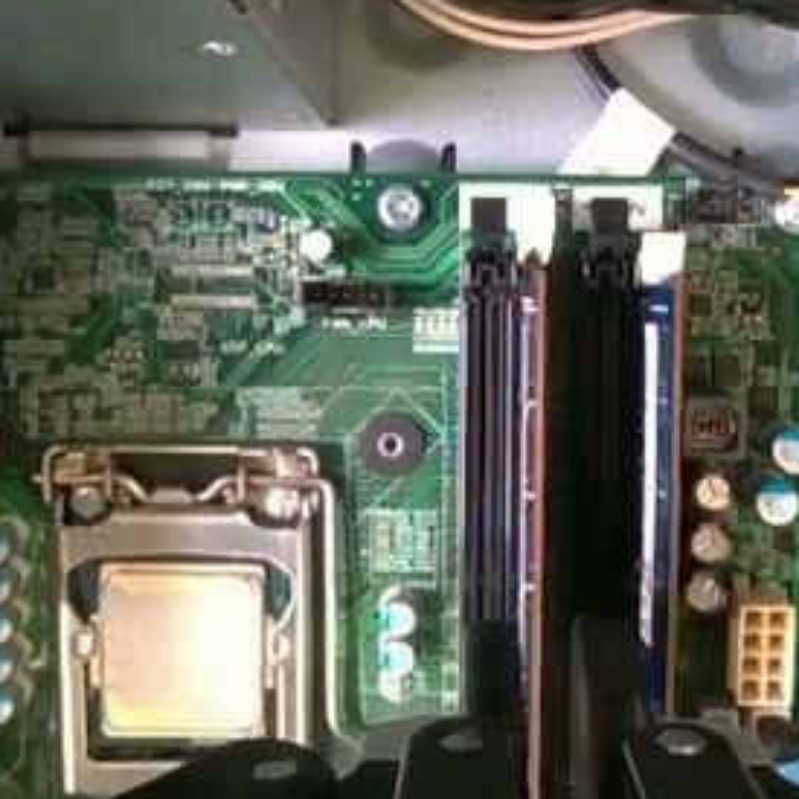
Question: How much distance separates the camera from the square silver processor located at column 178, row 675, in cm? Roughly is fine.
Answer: 21

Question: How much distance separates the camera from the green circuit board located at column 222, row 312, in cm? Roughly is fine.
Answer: 21

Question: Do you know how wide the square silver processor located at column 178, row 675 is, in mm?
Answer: 31

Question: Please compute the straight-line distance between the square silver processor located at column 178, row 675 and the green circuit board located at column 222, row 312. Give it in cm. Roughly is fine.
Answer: 7

